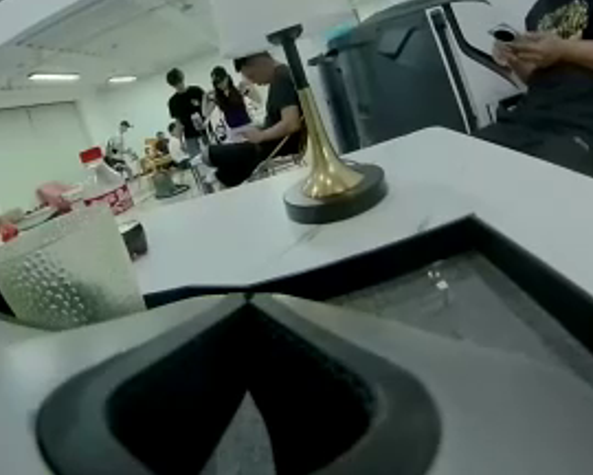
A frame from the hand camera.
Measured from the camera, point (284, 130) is 1.743 m away.
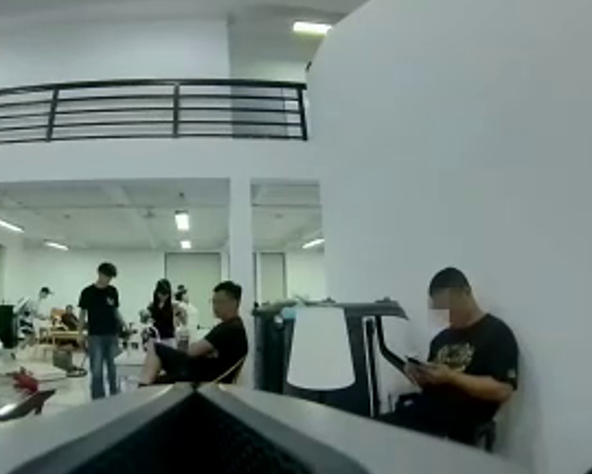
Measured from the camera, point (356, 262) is 2.848 m away.
